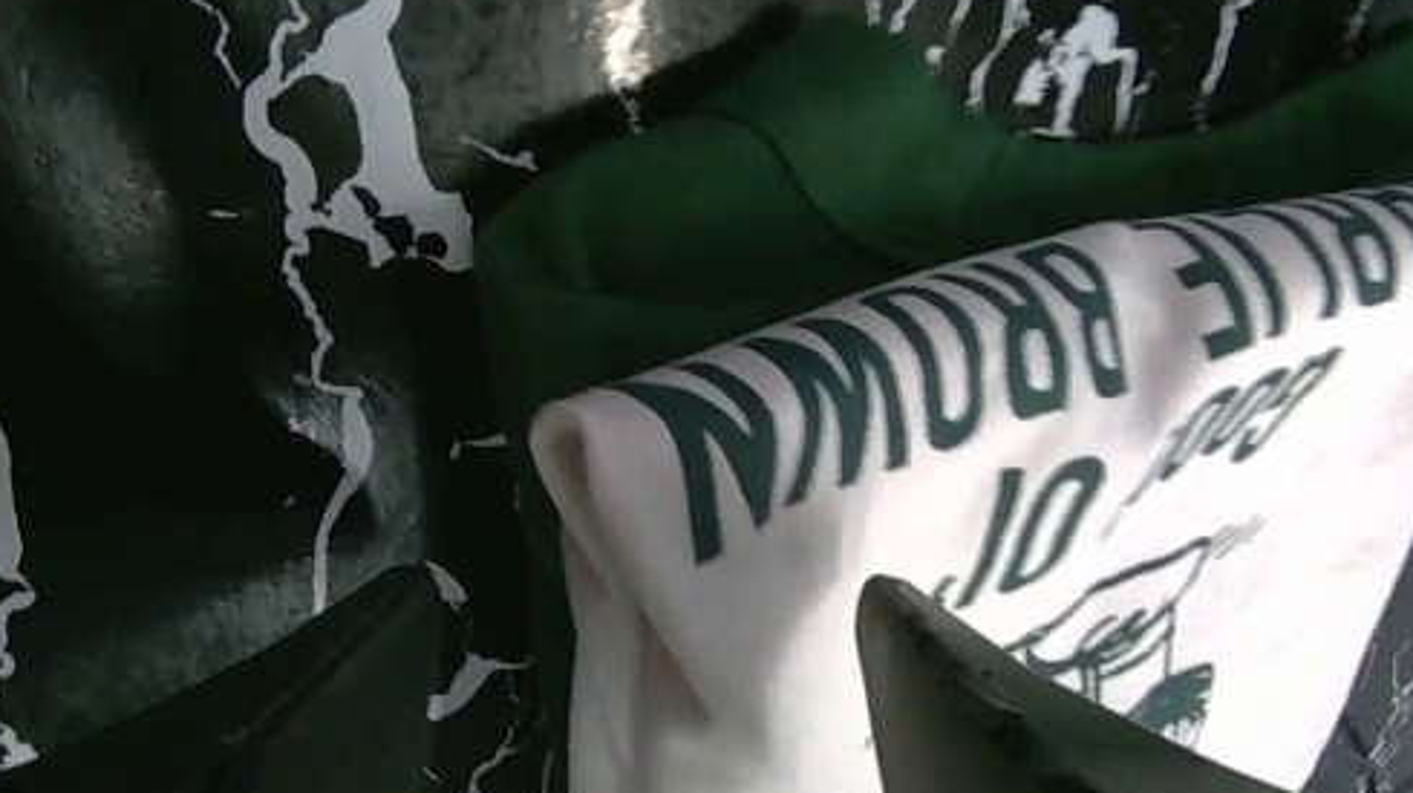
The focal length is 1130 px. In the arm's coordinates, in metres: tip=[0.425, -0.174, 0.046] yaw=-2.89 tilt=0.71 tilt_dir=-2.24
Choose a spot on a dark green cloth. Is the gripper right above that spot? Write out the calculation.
Dark green cloth: pixel (826, 177)
Spot straight below the gripper: (647, 600)
Error right in the image ≈ 0.040 m
Error up in the image ≈ 0.048 m
Image right, in the arm's axes = (cos(yaw), sin(yaw)) = (cos(-2.89), sin(-2.89)) = (-0.969, -0.249)
Image up, in the arm's axes = (-sin(yaw), cos(yaw)) = (0.249, -0.969)
Move = error right * image right + error up * image up = 0.040 * (-0.969, -0.249) + 0.048 * (0.249, -0.969) = (-0.027, -0.056) m
Target = tip + move = (0.425, -0.174) + (-0.027, -0.056) = (0.398, -0.230) m
Length of the move = sqrt((-0.027)^2 + (-0.056)^2) = 0.062 m
Lined up (within 0.02 m)? 0.062 >= 0.02, so no
